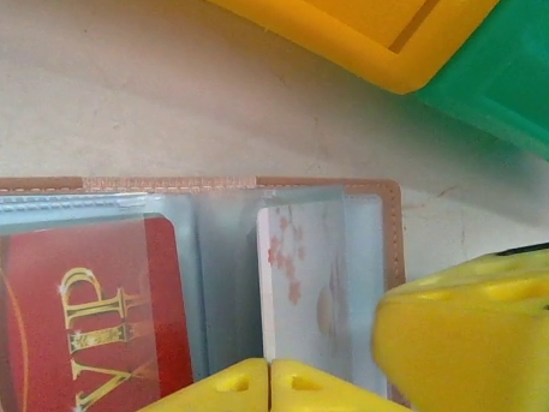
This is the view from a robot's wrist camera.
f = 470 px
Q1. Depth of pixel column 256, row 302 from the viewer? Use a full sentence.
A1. The distance from the camera to pixel column 256, row 302 is 12.4 centimeters.

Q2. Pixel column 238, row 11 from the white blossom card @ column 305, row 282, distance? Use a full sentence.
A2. Pixel column 238, row 11 and the white blossom card @ column 305, row 282 sit about 6.9 centimeters from each other.

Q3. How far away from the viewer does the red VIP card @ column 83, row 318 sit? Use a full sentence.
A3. The z-distance from the camera to the red VIP card @ column 83, row 318 is 9.8 centimeters.

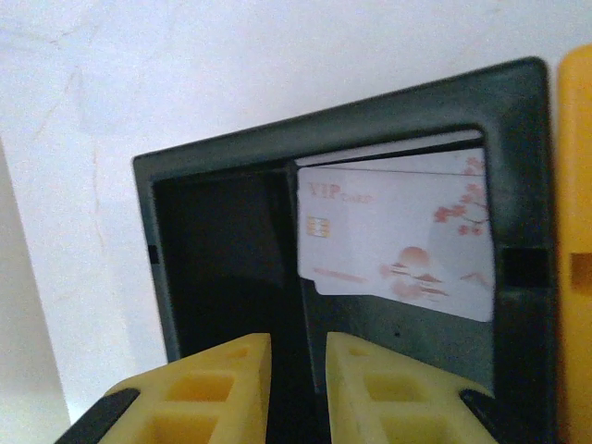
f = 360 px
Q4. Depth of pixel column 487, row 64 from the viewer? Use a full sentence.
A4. The distance from the camera to pixel column 487, row 64 is 12.9 centimeters.

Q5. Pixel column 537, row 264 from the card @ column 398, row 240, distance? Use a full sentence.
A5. Pixel column 537, row 264 and the card @ column 398, row 240 sit about 8.7 centimeters from each other.

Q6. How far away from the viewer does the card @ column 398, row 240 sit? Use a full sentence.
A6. The z-distance from the camera to the card @ column 398, row 240 is 15.0 centimeters.

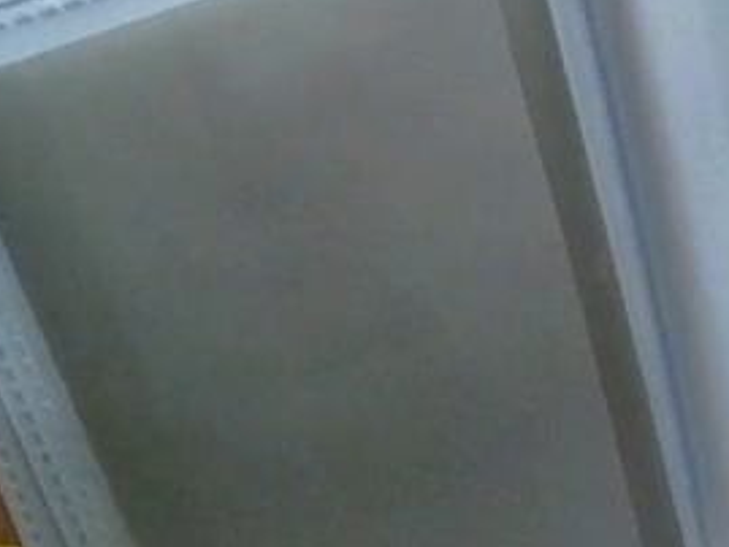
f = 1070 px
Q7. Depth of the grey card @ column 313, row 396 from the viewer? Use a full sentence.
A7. The distance from the camera to the grey card @ column 313, row 396 is 10.2 centimeters.

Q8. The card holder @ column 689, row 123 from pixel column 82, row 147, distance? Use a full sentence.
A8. The card holder @ column 689, row 123 and pixel column 82, row 147 sit about 6.1 centimeters from each other.

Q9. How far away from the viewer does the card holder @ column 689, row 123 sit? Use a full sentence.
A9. The z-distance from the camera to the card holder @ column 689, row 123 is 10.9 centimeters.

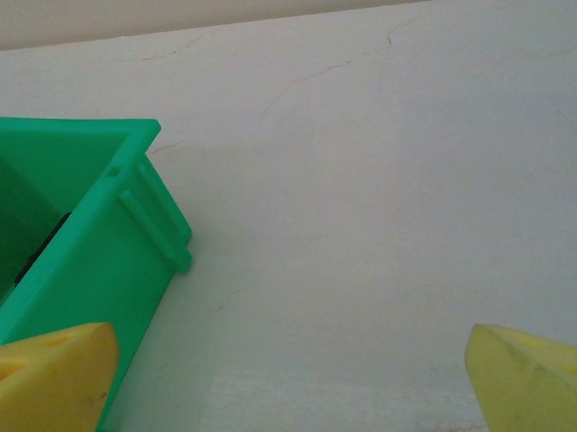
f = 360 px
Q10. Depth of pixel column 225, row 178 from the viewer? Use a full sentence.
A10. The distance from the camera to pixel column 225, row 178 is 24.6 centimeters.

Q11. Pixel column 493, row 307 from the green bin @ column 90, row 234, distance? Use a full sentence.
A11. Pixel column 493, row 307 and the green bin @ column 90, row 234 sit about 17.3 centimeters from each other.

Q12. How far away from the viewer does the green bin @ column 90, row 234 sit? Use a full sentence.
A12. The z-distance from the camera to the green bin @ column 90, row 234 is 13.1 centimeters.

